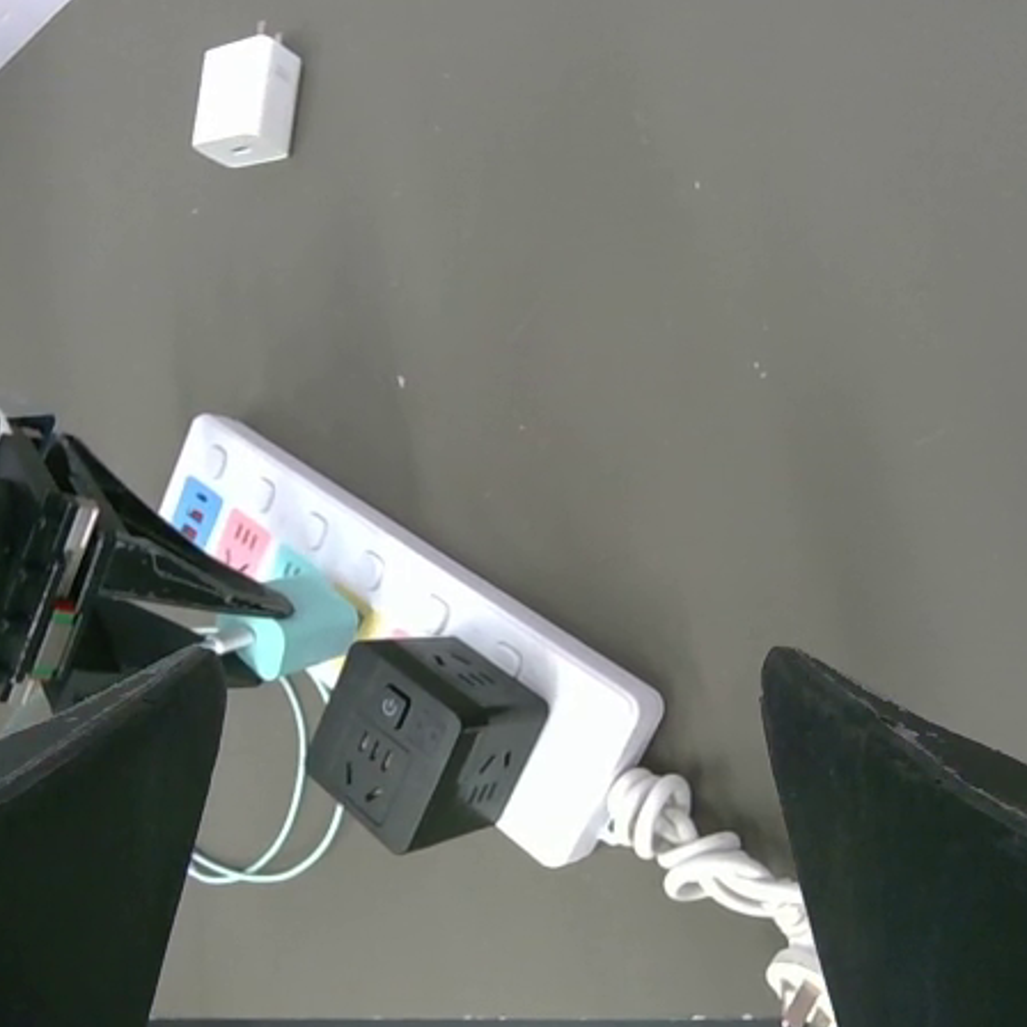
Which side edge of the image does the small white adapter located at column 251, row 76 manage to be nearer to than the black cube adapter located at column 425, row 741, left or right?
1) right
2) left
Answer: 2
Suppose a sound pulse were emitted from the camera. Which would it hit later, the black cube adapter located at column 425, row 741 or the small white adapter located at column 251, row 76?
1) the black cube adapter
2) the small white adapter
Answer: 2
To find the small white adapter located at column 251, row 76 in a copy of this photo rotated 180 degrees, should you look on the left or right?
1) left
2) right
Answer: 2
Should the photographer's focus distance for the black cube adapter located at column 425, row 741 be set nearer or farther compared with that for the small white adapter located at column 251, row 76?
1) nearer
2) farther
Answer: 1
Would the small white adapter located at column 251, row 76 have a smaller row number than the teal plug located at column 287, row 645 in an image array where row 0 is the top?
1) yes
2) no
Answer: 1
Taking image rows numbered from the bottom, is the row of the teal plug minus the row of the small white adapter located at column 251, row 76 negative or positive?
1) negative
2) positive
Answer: 1
